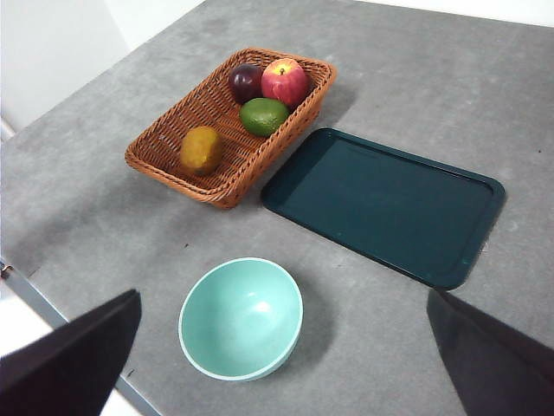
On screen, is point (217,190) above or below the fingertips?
In the 2D image, point (217,190) is above the fingertips.
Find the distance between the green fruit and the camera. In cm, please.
54.1 centimeters.
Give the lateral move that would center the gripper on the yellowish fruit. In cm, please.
Around 11.2 centimeters left.
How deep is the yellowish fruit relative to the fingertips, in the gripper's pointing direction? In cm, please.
41.5 centimeters along the approach axis.
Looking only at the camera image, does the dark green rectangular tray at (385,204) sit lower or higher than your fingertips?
In the camera image, the dark green rectangular tray at (385,204) appears higher than the fingertips.
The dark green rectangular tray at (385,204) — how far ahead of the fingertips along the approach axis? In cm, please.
Close to 34.2 centimeters.
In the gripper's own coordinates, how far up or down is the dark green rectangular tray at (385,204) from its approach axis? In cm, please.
You'd move 9.8 centimeters down.
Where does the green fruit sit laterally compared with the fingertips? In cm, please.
It comes to 2.7 centimeters left.
